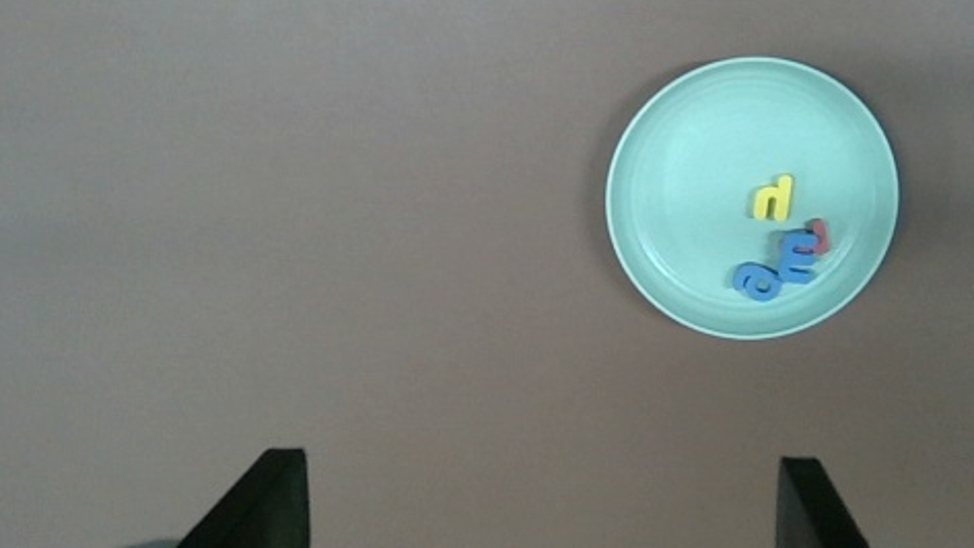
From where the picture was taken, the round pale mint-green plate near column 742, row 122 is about 56 centimetres away.
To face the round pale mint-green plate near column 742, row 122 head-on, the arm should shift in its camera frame up.
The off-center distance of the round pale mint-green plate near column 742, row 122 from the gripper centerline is 11 centimetres to the right.
